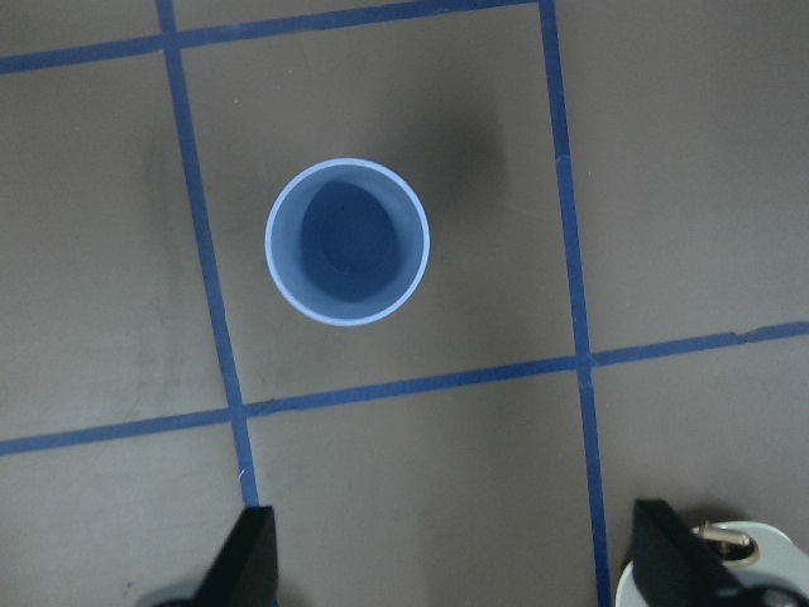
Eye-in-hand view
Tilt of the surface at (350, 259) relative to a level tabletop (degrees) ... 2 degrees
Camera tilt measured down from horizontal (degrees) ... 82 degrees
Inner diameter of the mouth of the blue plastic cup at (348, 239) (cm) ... 7.3 cm
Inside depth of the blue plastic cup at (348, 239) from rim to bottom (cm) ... 10.1 cm
